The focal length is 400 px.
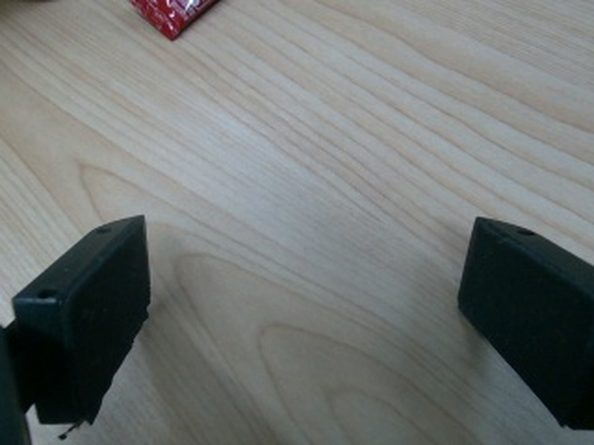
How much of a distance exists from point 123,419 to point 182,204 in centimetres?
6.0

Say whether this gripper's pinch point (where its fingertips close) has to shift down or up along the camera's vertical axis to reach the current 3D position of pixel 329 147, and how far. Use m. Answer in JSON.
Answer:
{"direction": "up", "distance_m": 0.031}

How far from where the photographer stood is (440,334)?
0.354 ft

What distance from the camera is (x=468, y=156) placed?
13.1 centimetres

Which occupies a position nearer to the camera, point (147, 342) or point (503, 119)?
point (147, 342)

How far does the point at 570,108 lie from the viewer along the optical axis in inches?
5.55

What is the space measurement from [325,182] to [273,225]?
0.070ft

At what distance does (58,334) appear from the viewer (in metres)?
0.059

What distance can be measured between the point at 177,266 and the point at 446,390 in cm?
7.7

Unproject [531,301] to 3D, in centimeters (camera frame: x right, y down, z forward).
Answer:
(4.2, 1.4, 7.5)

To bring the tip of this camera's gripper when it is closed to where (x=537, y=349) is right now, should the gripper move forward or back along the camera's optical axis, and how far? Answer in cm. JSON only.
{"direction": "back", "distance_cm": 3.9}

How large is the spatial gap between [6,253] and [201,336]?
0.214 ft

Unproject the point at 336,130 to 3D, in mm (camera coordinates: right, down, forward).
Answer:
(13, -30, 134)

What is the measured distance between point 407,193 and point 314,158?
3.0 cm

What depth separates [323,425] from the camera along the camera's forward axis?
3.87 inches

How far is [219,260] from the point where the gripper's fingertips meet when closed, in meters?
0.022

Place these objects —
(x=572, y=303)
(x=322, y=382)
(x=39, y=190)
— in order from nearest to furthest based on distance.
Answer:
(x=572, y=303) → (x=322, y=382) → (x=39, y=190)

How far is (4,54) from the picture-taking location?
14.7cm

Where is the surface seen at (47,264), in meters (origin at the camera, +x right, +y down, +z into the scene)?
(-0.073, 0.012, 0.113)

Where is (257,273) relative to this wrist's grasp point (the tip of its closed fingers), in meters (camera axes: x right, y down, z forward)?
(-0.011, 0.008, 0.000)

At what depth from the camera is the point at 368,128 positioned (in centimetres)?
13.5

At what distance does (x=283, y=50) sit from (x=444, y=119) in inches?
2.47

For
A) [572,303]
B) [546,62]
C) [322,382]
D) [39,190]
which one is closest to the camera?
[572,303]

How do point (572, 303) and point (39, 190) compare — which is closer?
point (572, 303)

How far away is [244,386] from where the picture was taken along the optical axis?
0.101 metres

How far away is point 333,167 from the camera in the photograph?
12.8 centimetres

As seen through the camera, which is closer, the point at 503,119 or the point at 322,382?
the point at 322,382
